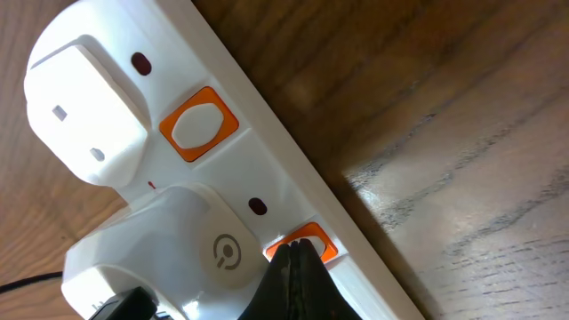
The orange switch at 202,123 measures 0.6 inches across.
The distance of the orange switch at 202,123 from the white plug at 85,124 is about 1.6 inches.
